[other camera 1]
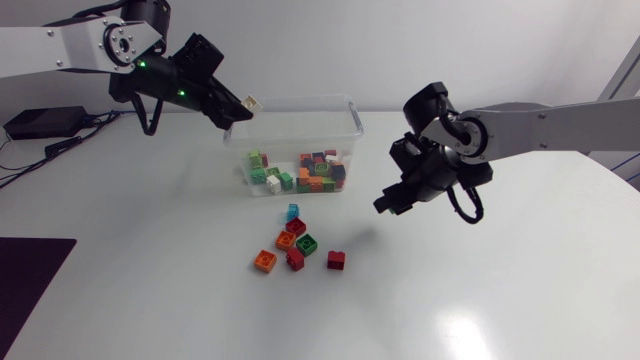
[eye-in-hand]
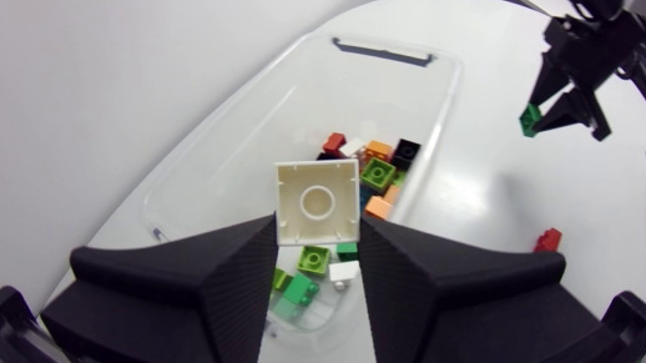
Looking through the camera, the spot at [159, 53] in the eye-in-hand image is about 15.6 in away.
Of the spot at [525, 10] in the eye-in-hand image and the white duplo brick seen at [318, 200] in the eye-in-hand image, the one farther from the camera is the spot at [525, 10] in the eye-in-hand image.
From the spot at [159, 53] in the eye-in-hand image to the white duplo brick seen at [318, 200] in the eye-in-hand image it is 18.3 in.
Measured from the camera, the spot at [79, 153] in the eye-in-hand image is 13.5 in away.
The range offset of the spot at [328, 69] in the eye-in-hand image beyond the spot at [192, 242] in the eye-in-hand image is 10.5 in.
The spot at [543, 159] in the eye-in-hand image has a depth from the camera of 13.6 in.
